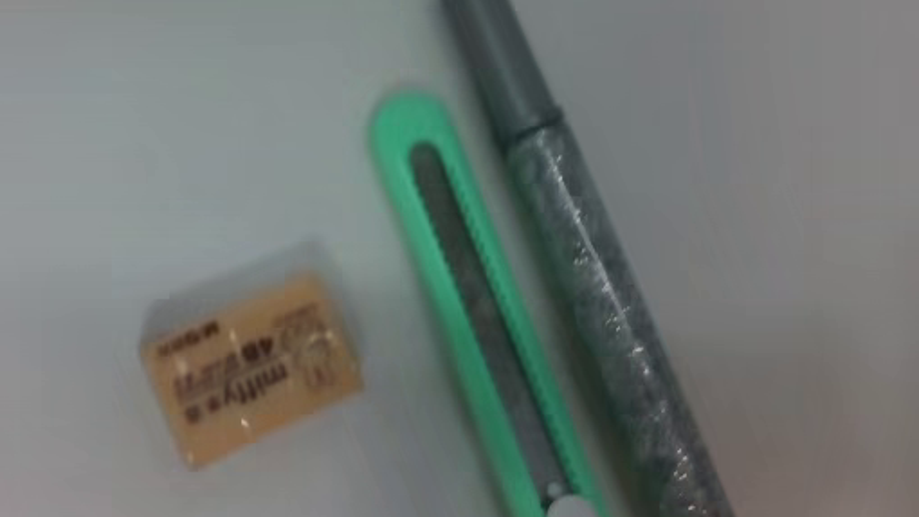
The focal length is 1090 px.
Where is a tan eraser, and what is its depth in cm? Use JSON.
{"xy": [251, 353], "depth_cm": 17.8}
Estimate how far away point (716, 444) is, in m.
0.205
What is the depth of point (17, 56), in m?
0.191
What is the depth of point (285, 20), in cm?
20.3
